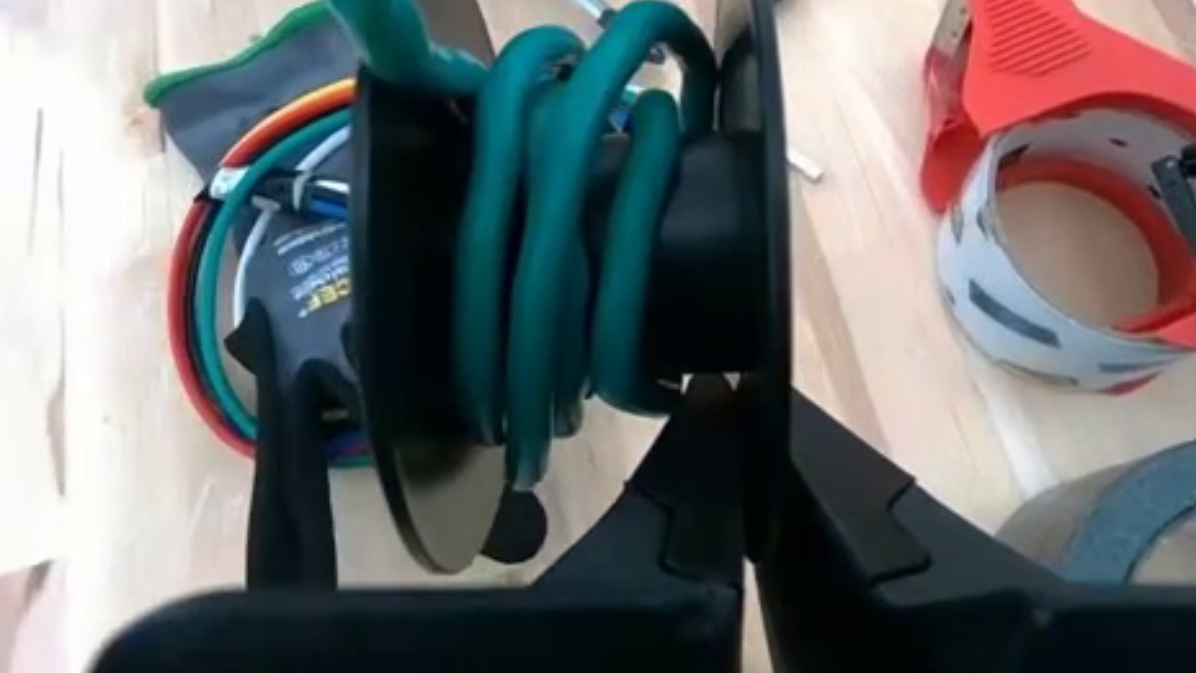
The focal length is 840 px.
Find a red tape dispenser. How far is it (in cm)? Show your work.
Location: (1060, 104)
Opposite edges: (1062, 386), (1105, 28)
Size in pixels = sqrt((1105 - 1062)**2 + (386 - 28)**2) = 361 px
Physical size ~ 10.6 cm
Distance = focal length * physical size / size in pixels = 840 * 10.6 / 361 = 24.7 cm
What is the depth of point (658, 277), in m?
0.101
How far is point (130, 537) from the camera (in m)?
0.281
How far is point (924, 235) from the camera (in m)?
0.289
